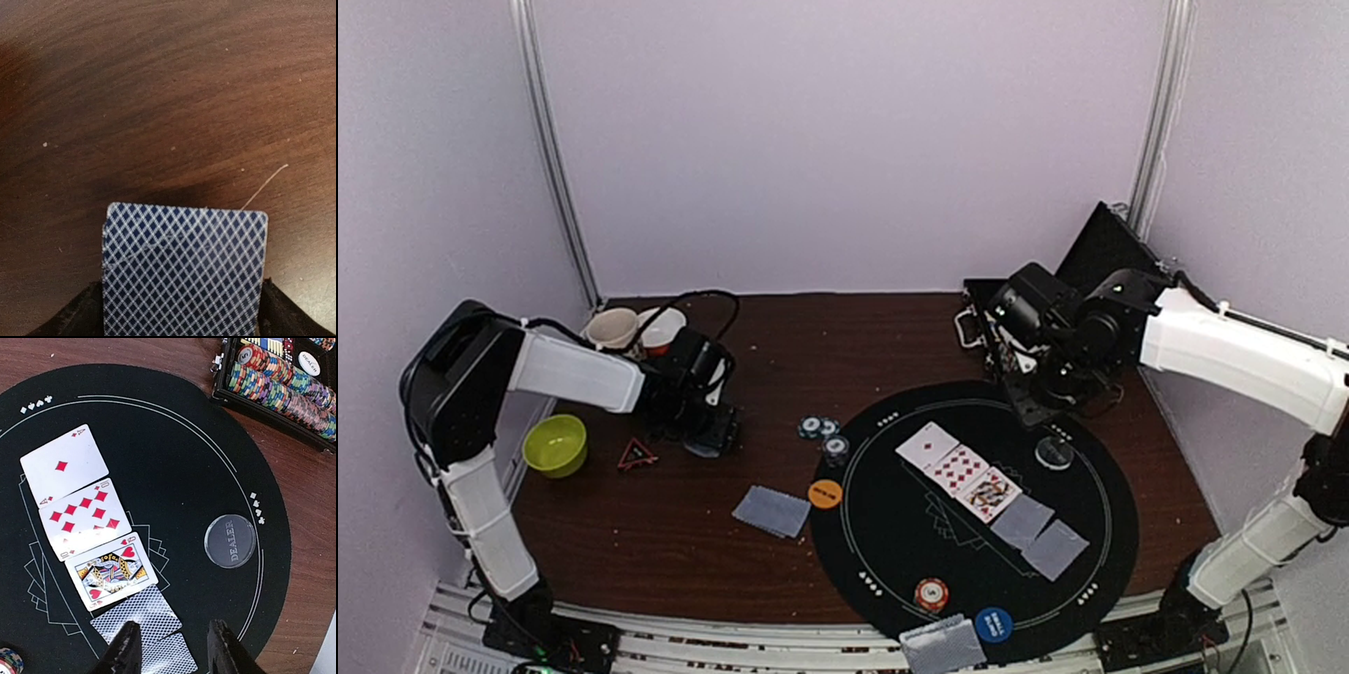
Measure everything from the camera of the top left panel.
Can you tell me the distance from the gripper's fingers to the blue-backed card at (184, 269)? Around 2.6cm.
